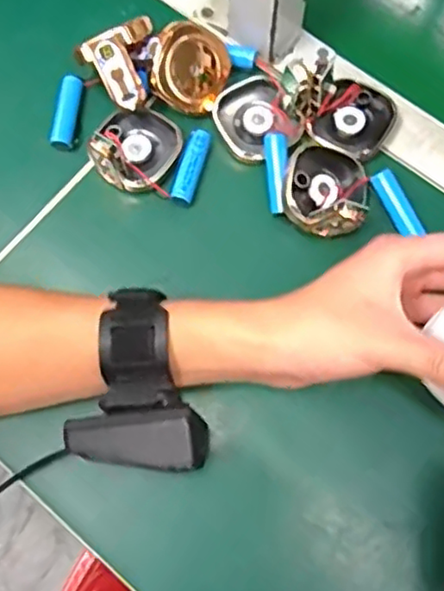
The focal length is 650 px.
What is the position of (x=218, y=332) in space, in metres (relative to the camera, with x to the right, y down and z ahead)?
(-0.002, 0.018, 0.328)

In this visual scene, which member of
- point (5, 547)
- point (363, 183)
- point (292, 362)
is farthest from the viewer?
point (5, 547)

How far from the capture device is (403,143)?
0.42 meters

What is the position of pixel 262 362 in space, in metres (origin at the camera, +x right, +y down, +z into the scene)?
(0.020, 0.033, 0.327)

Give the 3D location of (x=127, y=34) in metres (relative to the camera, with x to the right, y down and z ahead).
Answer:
(-0.058, -0.160, 0.385)

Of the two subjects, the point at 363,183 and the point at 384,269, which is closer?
the point at 384,269

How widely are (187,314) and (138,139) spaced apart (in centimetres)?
14.6

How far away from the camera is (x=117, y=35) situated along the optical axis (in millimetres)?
384

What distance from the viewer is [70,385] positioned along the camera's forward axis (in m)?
0.35

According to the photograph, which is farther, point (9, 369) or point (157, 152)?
point (157, 152)

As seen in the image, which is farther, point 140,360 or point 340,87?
point 340,87

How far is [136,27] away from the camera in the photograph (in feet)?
1.28

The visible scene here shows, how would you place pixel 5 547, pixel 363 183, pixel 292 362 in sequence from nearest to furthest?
pixel 292 362
pixel 363 183
pixel 5 547

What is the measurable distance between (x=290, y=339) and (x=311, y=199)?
11.1 cm

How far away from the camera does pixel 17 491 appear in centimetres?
109.5

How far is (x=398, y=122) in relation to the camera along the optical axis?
423 millimetres

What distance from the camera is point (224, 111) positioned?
42.2 cm

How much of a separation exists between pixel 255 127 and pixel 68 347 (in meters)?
0.19

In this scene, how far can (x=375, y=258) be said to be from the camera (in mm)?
329

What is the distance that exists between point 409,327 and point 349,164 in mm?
140

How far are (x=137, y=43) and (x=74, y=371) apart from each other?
204mm

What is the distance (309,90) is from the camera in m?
0.39

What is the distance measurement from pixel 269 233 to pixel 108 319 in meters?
0.13
